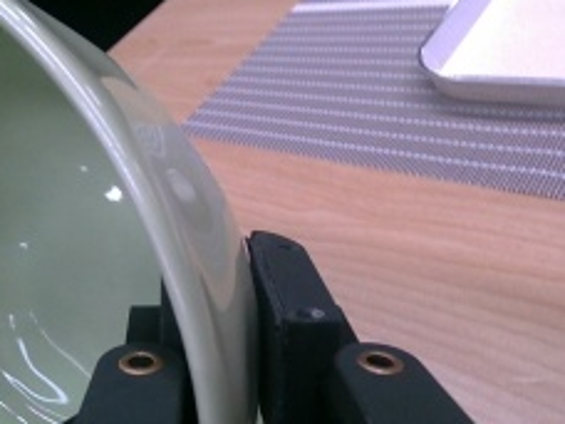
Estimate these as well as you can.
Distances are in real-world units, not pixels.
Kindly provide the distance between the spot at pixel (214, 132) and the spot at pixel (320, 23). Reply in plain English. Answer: My estimate is 126mm.
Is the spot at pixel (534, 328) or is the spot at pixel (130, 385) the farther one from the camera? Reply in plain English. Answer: The more distant is the spot at pixel (534, 328).
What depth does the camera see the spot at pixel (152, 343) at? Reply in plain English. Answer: The spot at pixel (152, 343) sits about 73mm away.
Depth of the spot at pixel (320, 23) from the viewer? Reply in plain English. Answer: 412mm, roughly.
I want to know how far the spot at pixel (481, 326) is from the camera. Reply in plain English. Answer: I'd say 210mm.
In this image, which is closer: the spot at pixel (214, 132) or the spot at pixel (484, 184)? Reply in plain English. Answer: The spot at pixel (484, 184), by the look of it.
